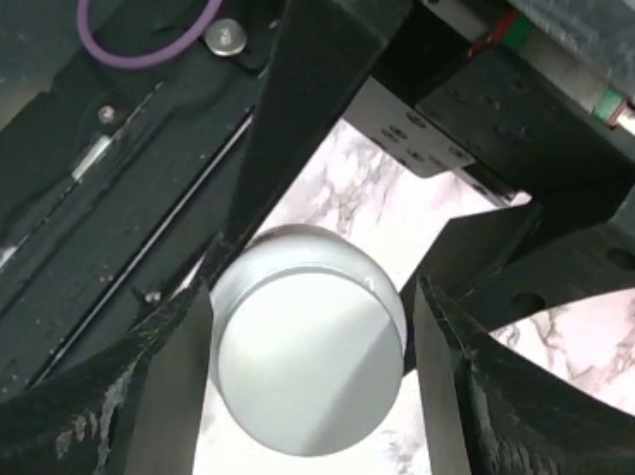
Query: Euclidean distance, fingertips → the white cap at (308,360)? Use centimeters.
Result: 1.4cm
